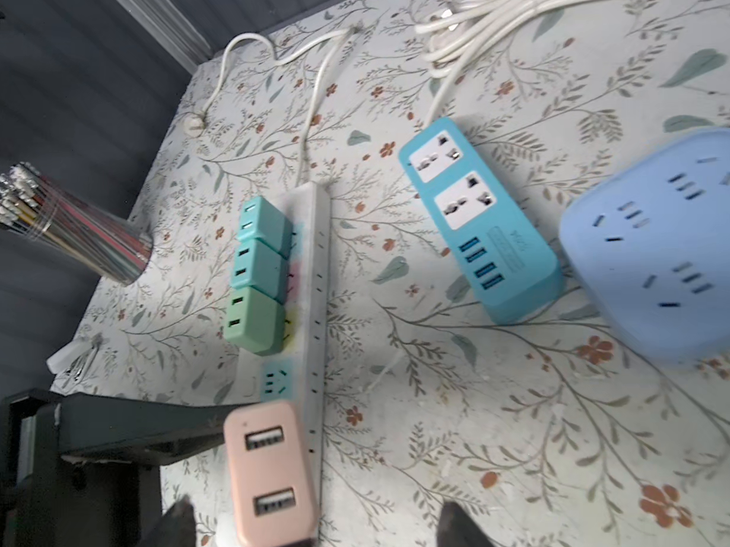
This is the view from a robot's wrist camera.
Would pulling the blue square socket block at pixel x=717, y=243 to the left bring it closer to the centre of the photo?
A. yes
B. no
-> A.
If the screen darkens row by row starting at the bottom, which of the empty blue-faced socket or the white power strip at pixel x=316, y=292 goes dark first?
A. the white power strip
B. the empty blue-faced socket
-> B.
If you packed items into a bag while scanning the picture left to right, would the white power strip at pixel x=316, y=292 go in after the teal strip at pixel x=482, y=225?
A. yes
B. no
-> B.
If the teal strip at pixel x=482, y=225 and the blue square socket block at pixel x=717, y=243 swapped places, which one would move rightward in the picture, the blue square socket block at pixel x=717, y=243 or the teal strip at pixel x=482, y=225?
A. the blue square socket block
B. the teal strip
-> B.
Suppose a haze effect is added that grows stronger toward the top of the picture; which of the white power strip at pixel x=316, y=292 or the empty blue-faced socket looks hazier?
A. the white power strip
B. the empty blue-faced socket
-> A.
If the only one of the blue square socket block at pixel x=717, y=243 and the white power strip at pixel x=316, y=292 left unmoved is the one nearest the lens, is the blue square socket block at pixel x=717, y=243 left unmoved?
A. no
B. yes
-> B.
